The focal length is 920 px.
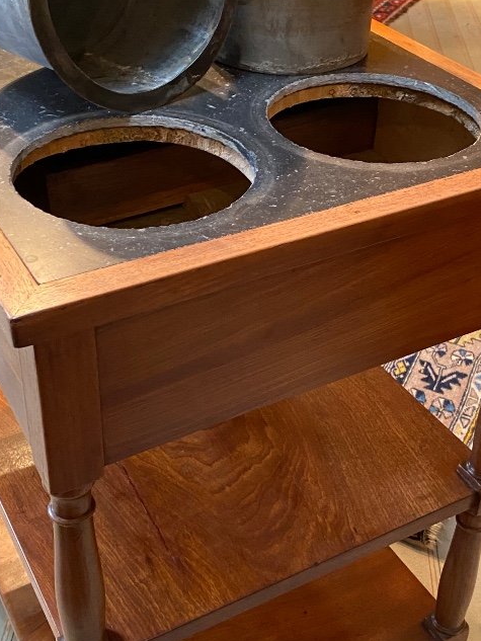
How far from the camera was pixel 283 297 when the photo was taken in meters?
0.77

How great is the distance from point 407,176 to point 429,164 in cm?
4

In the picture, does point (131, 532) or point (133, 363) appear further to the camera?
point (131, 532)

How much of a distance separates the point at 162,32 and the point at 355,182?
0.30 metres

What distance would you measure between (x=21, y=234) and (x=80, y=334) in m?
0.10

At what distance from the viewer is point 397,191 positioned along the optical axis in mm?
780

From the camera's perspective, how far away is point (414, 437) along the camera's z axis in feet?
3.87

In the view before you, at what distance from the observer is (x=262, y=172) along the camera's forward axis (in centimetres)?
82

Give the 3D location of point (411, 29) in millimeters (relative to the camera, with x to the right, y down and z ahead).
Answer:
(634, -1078, 3384)

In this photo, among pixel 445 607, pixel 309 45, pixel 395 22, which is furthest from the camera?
pixel 395 22

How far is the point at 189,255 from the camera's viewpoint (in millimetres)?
688

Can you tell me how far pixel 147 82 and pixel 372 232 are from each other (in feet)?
1.03

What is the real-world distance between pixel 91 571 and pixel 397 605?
587 mm

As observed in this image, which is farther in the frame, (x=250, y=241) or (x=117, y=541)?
(x=117, y=541)

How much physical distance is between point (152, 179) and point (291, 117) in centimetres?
18

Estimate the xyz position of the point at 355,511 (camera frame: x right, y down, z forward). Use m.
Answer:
(0.13, 0.22, 1.07)

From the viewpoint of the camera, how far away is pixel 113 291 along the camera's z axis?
0.65 metres

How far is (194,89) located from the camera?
95 centimetres

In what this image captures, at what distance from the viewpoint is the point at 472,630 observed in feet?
4.59

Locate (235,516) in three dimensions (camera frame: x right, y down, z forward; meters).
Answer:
(-0.01, 0.23, 1.08)

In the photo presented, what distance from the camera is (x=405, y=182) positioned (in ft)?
2.62

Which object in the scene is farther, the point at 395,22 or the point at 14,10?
the point at 395,22

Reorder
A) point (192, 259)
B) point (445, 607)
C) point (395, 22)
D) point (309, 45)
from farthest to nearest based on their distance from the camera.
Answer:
point (395, 22) → point (445, 607) → point (309, 45) → point (192, 259)
